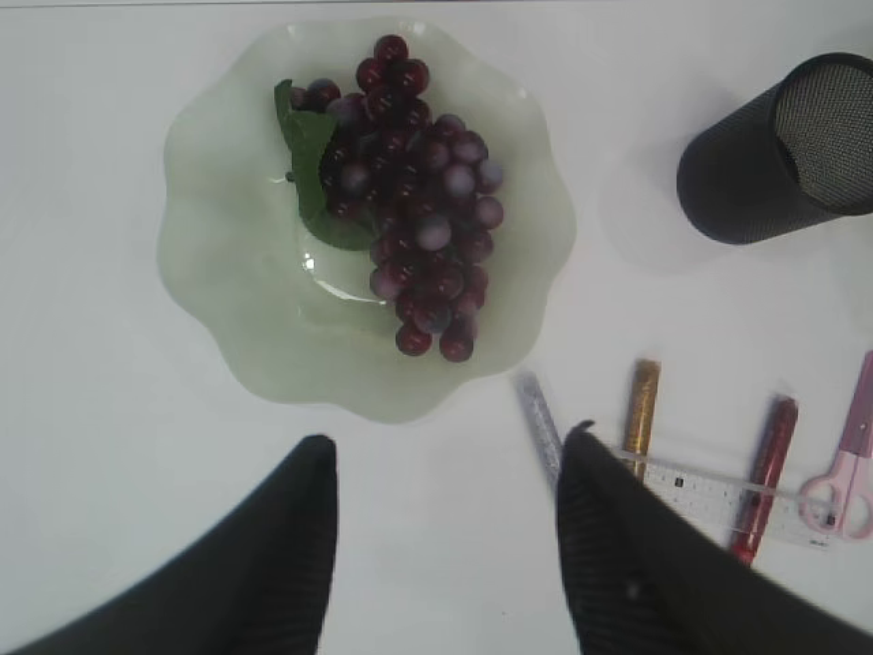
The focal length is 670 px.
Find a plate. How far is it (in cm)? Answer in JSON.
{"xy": [292, 314], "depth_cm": 38.9}
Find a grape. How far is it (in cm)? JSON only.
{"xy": [413, 341], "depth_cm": 33.9}
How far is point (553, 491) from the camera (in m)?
0.405
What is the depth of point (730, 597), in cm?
7.1
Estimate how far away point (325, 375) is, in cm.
35.3
